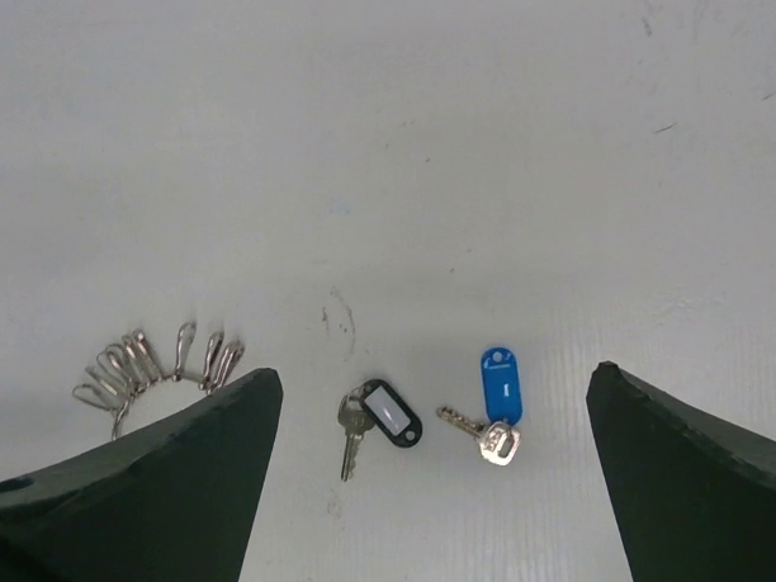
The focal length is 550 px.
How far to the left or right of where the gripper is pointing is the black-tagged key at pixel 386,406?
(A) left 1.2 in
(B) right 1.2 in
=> A
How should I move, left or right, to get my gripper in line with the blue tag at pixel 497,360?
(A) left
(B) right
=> B
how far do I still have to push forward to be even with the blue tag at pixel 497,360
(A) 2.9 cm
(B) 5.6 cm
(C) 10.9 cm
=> C
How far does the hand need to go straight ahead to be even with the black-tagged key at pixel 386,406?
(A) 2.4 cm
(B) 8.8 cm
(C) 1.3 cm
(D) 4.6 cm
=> B
